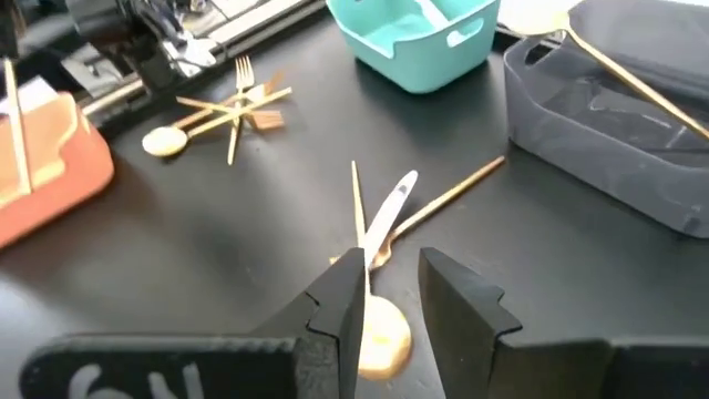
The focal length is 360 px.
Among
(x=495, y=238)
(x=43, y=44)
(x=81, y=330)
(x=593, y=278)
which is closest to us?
(x=593, y=278)

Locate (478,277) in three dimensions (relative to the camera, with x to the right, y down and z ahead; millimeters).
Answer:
(27, 18, 84)

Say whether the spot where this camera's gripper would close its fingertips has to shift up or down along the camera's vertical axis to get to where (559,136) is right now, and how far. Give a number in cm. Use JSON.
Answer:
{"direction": "up", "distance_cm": 7.0}

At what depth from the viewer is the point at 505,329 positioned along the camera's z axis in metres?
0.06

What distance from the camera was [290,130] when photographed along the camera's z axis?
0.44 m

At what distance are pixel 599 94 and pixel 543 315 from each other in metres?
0.23

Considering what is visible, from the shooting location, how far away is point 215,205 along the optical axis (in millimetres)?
389

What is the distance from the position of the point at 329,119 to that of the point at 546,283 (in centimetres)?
29.8

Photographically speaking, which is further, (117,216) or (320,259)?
(117,216)

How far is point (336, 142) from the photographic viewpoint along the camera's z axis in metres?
0.41

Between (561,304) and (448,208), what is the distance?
0.372 feet

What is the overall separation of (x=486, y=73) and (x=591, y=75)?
0.362 feet

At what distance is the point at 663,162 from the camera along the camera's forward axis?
231 mm

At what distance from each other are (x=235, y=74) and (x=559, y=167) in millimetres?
486

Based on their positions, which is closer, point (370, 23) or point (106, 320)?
point (106, 320)

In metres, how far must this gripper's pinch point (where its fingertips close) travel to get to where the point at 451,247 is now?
0.19

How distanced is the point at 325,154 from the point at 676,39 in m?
0.33

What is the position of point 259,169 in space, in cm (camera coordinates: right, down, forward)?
(-11.8, -3.6, 41.0)

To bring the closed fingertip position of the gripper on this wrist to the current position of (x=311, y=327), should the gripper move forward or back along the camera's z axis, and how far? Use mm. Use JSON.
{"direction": "back", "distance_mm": 49}

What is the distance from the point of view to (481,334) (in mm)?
64

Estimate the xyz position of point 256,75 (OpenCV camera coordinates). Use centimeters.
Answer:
(-16.5, -19.2, 55.4)

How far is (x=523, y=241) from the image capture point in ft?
0.92

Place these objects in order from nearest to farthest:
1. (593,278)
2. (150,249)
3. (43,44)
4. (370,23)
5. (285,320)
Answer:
(285,320), (593,278), (150,249), (370,23), (43,44)

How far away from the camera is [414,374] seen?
238 millimetres

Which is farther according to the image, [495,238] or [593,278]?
[495,238]

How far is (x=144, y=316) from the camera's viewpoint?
0.32 m

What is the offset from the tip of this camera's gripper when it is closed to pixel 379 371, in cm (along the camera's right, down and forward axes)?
(0.0, 9.7, 13.3)
